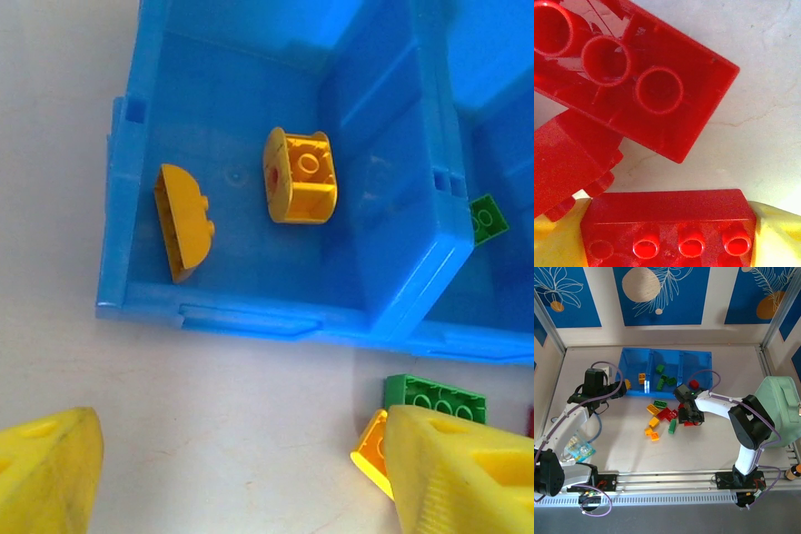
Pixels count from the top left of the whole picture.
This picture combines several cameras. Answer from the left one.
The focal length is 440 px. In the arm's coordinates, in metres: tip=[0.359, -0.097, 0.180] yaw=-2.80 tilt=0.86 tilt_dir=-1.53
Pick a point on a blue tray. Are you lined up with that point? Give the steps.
Blue tray: pixel (246, 322)
Spot straight below the gripper: (146, 431)
Offset right in the picture ≈ 0.042 m
Offset up in the picture ≈ 0.052 m
Picture right, in the arm's axes = (cos(yaw), sin(yaw)) = (cos(-2.80), sin(-2.80)) = (-0.942, -0.335)
Picture up, in the arm's axes = (-sin(yaw), cos(yaw)) = (0.335, -0.942)
Move = offset right * picture right + offset up * picture up = 0.042 * (-0.942, -0.335) + 0.052 * (0.335, -0.942) = (-0.022, -0.063) m
Goal = tip + move = (0.359, -0.097) + (-0.022, -0.063) = (0.337, -0.160) m
Distance to move = sqrt((-0.022)^2 + (-0.063)^2) = 0.067 m
Lined up (within 0.02 m)? 0.067 >= 0.02, so no
